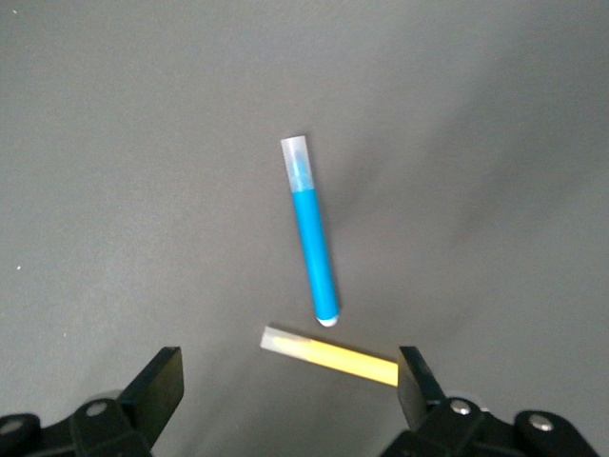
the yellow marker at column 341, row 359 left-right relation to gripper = right
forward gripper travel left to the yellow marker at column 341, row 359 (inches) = 4.0
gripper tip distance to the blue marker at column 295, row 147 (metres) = 0.139
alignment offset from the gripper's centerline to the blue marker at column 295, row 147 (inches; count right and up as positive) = 0.2, 4.1
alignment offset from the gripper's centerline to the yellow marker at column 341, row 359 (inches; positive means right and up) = 1.4, -1.9
